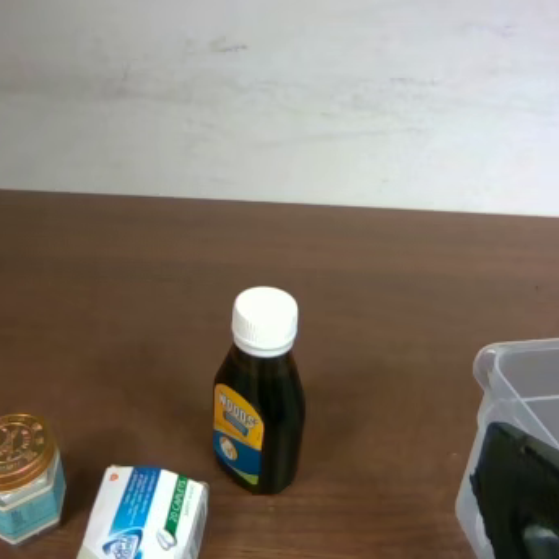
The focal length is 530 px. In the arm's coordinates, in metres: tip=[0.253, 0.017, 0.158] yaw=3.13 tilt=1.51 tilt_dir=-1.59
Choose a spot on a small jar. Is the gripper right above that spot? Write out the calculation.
Small jar: at (10, 450)
Where the gripper would land: below the picture
Gap right in the picture ≈ -0.094 m
Gap up in the picture ≈ 0.102 m
Picture right, in the arm's axes = (cos(yaw), sin(yaw)) = (cos(3.13), sin(3.13)) = (-1.000, 0.012)
Picture up, in the arm's axes = (-sin(yaw), cos(yaw)) = (-0.012, -1.000)
Move = gap right · picture right + gap up · picture up = -0.094 · (-1.000, 0.012) + 0.102 · (-0.012, -1.000) = (0.093, -0.103) m
New position = tip + move = (0.253, 0.017) + (0.093, -0.103) = (0.346, -0.086) m
Distance to move = √(0.093² + (-0.103)²) = 0.139 m
Lined up (within 0.02 m)? 0.139 ≥ 0.02, so no
